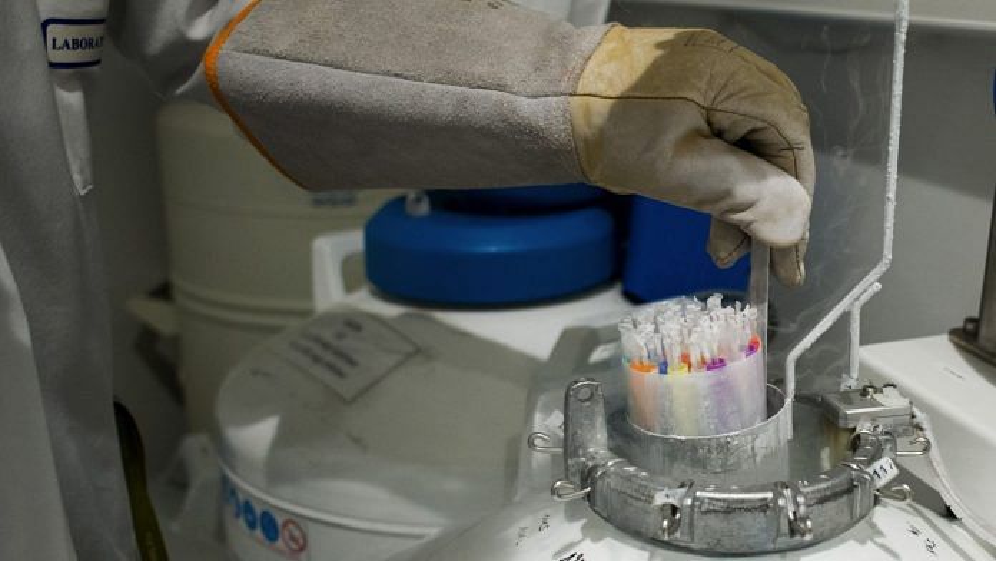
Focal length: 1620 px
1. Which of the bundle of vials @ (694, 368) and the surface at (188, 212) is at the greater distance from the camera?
surface at (188, 212)
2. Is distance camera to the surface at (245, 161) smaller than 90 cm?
No.
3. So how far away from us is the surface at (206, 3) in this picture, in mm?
1304
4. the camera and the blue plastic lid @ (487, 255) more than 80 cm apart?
Yes.
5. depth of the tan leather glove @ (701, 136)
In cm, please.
106.4
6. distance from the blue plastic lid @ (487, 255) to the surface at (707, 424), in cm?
50.3
